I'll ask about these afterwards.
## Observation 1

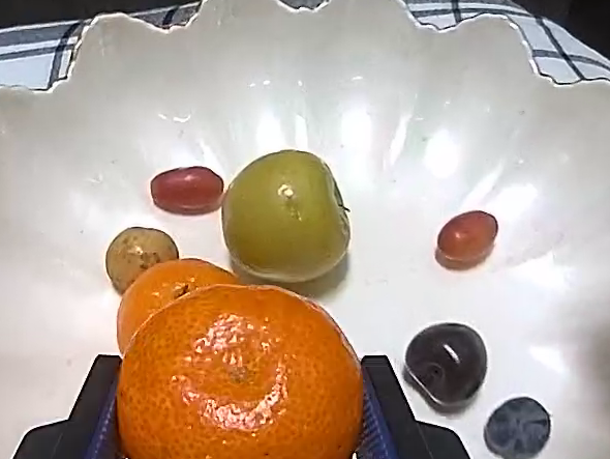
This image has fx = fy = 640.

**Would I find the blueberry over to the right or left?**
Right.

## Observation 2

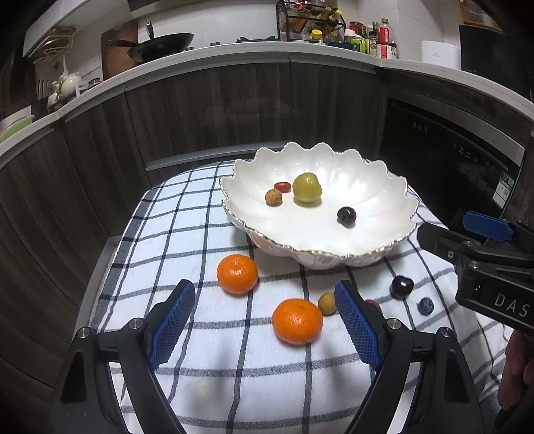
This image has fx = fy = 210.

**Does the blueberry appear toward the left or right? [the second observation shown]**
Right.

